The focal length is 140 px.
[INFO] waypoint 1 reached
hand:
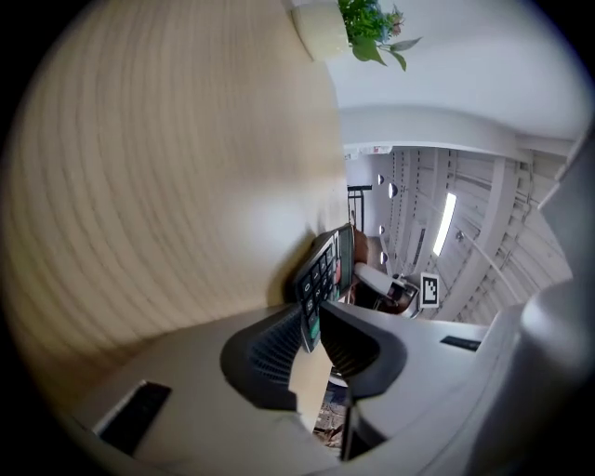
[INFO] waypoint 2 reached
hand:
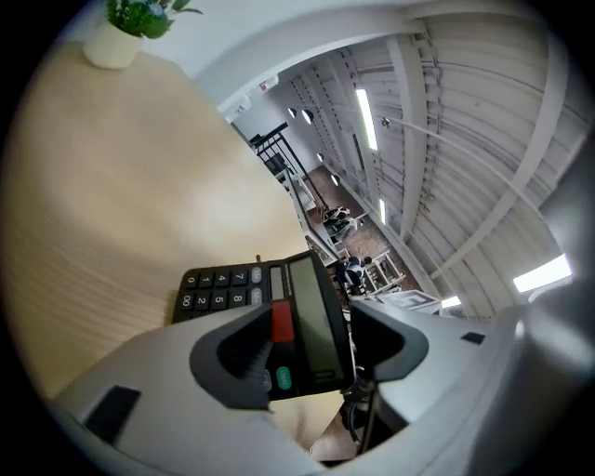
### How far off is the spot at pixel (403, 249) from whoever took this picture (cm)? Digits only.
413.3

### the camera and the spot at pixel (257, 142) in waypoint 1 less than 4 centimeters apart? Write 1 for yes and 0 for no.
0

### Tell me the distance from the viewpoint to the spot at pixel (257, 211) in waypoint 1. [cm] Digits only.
7.9

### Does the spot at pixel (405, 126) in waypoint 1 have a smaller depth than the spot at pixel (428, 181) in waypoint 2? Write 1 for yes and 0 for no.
1

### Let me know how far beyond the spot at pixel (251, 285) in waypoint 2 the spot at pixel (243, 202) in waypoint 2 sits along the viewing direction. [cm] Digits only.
21.0

